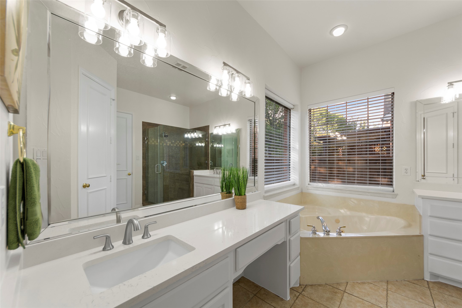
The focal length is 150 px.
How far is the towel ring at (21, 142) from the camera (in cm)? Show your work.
Edges: (21, 126), (20, 161)
Real span ≈ 13.6 cm
Span in pixels = sqrt((21 - 20)^2 + (161 - 126)^2) = 35 px
Depth = focal length * real span / span in pixels = 150 * 13.6 / 35 = 58.3 cm
